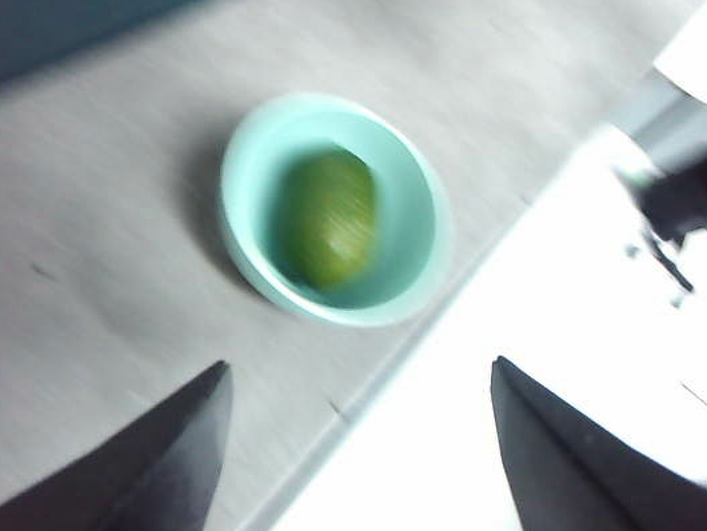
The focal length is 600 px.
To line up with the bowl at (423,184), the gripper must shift right.
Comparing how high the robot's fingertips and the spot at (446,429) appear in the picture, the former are higher.
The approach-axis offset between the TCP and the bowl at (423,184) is 22.0 cm.
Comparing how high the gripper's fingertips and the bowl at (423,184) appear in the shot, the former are lower.
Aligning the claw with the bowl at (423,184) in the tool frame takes 3.2 cm right and 2.3 cm down.
